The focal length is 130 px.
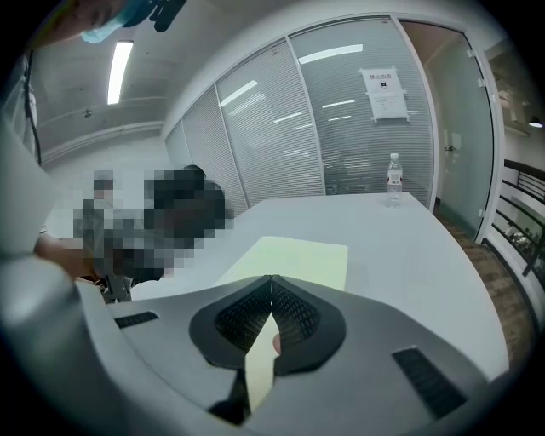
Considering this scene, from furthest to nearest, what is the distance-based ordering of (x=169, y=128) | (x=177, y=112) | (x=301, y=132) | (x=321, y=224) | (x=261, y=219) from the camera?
(x=169, y=128), (x=177, y=112), (x=301, y=132), (x=261, y=219), (x=321, y=224)

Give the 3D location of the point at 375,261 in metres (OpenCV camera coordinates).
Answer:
(0.250, 0.113, 0.257)

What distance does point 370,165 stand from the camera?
37.16 inches

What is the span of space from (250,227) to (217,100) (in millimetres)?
1861

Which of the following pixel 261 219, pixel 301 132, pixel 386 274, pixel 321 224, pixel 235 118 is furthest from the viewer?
pixel 235 118

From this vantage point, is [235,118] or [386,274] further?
[235,118]

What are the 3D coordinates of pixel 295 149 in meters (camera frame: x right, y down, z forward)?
(0.226, -0.663, 1.198)

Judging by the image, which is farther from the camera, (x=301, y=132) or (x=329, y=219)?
(x=301, y=132)

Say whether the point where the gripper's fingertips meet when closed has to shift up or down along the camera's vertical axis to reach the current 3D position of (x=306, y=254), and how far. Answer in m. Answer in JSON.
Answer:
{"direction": "down", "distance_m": 0.033}

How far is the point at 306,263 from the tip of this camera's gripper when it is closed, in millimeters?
168

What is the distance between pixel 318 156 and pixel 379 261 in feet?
3.658

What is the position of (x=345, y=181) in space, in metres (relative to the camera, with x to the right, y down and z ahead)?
(0.687, -0.324, 1.120)

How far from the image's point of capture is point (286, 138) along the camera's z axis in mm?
1189

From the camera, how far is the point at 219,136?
155.7 centimetres

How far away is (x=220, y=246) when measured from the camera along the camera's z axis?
0.504 meters

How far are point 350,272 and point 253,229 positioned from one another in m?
0.428

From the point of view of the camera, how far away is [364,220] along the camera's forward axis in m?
0.427

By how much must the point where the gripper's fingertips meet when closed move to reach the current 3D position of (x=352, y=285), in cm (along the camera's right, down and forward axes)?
(17.3, 9.4, 12.1)

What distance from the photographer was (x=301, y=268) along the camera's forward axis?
241 millimetres

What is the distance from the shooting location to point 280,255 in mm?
290

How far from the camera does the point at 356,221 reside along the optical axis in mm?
436

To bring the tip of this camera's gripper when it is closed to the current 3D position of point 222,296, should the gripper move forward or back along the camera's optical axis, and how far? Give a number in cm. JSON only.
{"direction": "back", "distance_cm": 3.9}

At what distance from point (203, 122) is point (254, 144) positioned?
3.394 ft

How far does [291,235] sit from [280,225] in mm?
105

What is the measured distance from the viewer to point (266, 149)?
1.341 m

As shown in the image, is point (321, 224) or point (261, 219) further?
point (261, 219)

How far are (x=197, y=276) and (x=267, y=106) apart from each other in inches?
60.92
